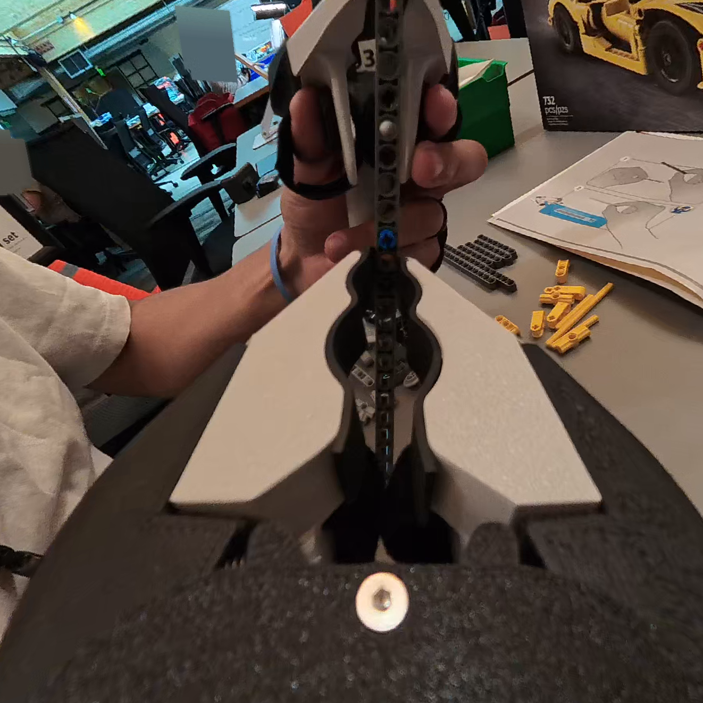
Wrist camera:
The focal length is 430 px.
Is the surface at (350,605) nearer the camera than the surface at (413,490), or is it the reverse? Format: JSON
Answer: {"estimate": "surface at (350,605)"}
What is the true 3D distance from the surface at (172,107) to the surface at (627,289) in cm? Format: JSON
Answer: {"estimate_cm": 326.3}
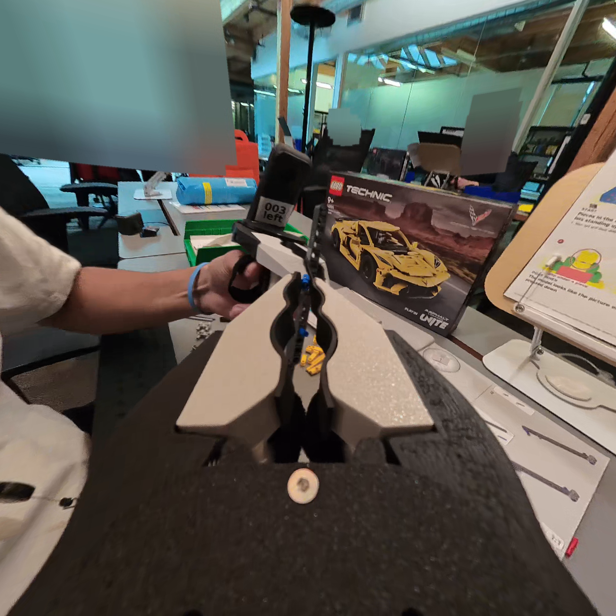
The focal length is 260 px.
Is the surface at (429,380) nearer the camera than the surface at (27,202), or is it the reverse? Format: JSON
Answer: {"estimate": "surface at (429,380)"}
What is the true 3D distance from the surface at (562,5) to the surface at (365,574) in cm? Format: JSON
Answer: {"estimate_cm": 487.9}
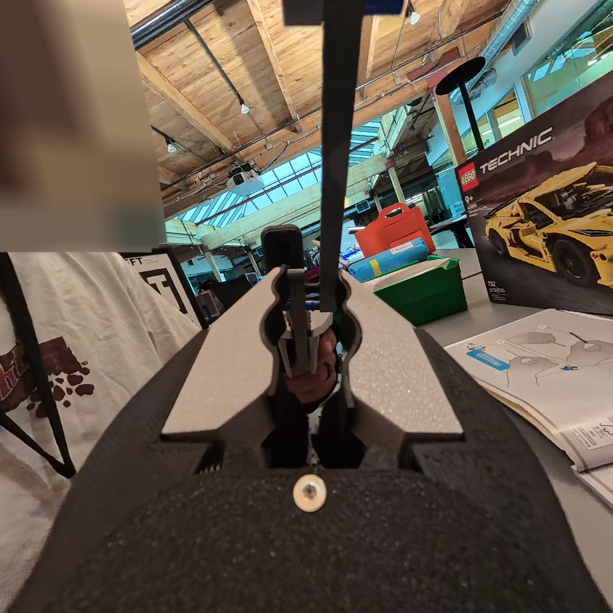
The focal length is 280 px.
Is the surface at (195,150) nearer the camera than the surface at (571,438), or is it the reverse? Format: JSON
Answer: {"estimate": "surface at (571,438)"}
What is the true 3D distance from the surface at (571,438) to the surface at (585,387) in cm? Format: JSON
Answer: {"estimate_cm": 6.8}
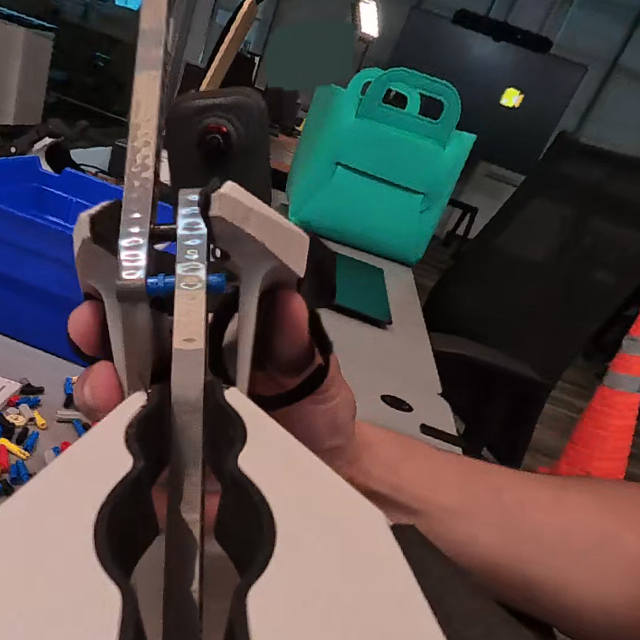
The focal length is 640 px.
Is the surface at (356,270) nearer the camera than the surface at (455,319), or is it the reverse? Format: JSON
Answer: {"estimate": "surface at (356,270)"}
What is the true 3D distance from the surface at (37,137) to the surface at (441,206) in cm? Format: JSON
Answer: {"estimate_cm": 84.2}
